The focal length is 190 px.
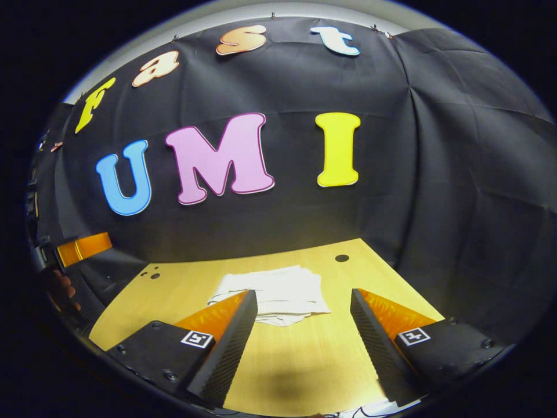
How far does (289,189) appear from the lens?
65.3cm

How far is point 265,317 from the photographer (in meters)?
0.417

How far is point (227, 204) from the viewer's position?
65.2cm

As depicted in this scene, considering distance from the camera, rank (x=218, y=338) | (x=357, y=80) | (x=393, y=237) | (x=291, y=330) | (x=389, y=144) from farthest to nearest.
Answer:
(x=393, y=237) > (x=389, y=144) > (x=357, y=80) > (x=291, y=330) > (x=218, y=338)

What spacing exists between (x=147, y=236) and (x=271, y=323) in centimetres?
65.3

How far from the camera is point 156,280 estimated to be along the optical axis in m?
0.630

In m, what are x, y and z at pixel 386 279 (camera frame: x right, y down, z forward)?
(0.332, 0.252, 0.470)

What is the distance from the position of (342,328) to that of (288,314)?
0.473ft

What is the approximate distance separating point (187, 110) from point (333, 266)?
31.81 inches

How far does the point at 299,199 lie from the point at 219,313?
59.4cm

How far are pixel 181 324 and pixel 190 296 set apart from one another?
0.584 metres

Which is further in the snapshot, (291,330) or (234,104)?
(234,104)

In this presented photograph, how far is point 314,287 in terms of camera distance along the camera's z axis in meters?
0.524

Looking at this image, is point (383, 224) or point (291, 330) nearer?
point (291, 330)

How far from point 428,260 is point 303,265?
1.923 ft

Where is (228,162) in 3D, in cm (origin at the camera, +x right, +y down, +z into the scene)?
(-16.7, -17.2, 58.5)

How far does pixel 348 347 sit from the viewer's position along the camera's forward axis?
27.4cm

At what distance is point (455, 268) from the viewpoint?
49.1 centimetres

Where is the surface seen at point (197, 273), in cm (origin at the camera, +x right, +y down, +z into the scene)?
(-34.7, 30.0, 68.4)

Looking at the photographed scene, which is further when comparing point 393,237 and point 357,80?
point 393,237

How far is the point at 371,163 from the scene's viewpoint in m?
0.638

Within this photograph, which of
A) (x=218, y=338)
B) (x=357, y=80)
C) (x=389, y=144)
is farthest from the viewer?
(x=389, y=144)

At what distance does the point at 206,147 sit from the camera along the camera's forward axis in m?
0.551
